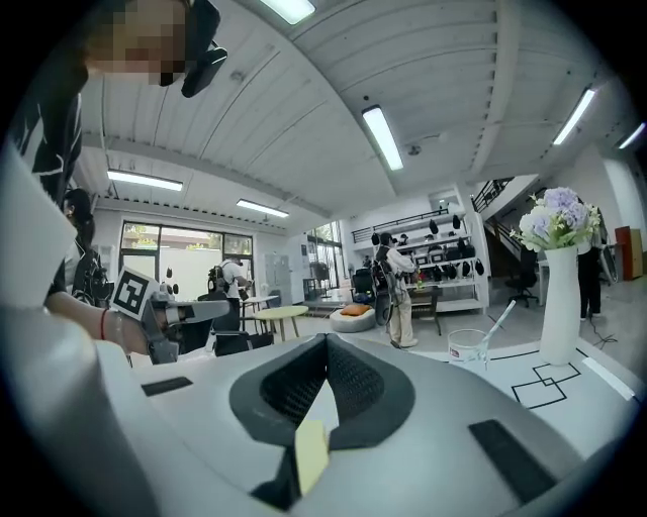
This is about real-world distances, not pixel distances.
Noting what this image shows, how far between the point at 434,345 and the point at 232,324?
244.5 cm

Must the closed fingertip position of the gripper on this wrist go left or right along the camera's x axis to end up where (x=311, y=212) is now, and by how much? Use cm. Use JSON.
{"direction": "left", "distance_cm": 38.0}

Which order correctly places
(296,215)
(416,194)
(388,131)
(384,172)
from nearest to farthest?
1. (388,131)
2. (384,172)
3. (416,194)
4. (296,215)

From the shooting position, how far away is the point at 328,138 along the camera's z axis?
5.894ft

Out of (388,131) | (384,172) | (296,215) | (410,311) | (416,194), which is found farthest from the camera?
(296,215)

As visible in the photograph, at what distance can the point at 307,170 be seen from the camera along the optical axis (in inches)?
96.31

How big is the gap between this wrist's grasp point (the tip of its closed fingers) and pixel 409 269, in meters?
1.98

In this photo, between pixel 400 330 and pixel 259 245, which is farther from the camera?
pixel 259 245

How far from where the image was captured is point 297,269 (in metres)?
5.32

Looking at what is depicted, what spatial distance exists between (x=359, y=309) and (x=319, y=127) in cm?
306.7

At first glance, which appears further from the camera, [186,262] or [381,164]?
[186,262]

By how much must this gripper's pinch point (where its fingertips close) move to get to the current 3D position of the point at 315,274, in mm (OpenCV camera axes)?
(-369, 492, 5547)

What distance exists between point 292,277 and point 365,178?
3721mm

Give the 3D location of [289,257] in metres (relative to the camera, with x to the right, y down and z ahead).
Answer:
(-1.228, -0.055, 5.060)

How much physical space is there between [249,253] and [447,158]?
5510 millimetres

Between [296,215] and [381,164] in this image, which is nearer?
[381,164]

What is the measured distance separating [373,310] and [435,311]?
4.077ft

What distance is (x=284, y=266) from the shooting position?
4.74 m

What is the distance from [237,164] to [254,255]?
9.592 feet

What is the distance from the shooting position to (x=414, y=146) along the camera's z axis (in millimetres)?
1572

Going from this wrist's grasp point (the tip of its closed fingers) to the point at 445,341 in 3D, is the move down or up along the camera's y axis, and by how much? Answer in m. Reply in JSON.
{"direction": "down", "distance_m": 1.032}

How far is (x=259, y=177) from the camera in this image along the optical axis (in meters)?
2.43

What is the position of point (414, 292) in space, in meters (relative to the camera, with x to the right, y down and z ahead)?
(1.291, 0.476, 2.006)

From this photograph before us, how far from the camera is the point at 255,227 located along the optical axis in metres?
4.33

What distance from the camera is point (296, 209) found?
3.80 m

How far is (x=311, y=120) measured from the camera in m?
1.48

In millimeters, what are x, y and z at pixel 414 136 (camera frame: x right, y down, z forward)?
(1340, -1855, 1730)
